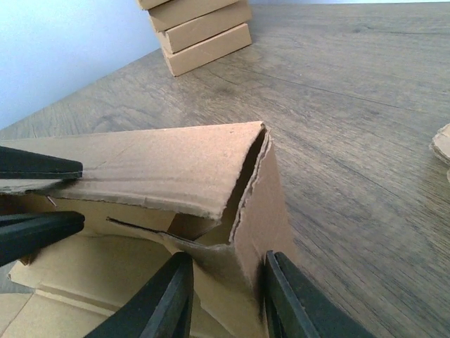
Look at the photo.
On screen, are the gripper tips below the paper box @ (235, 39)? yes
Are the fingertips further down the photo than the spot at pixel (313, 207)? yes
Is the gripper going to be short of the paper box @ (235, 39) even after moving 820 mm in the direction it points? no
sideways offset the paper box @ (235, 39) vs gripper right 1.1 cm
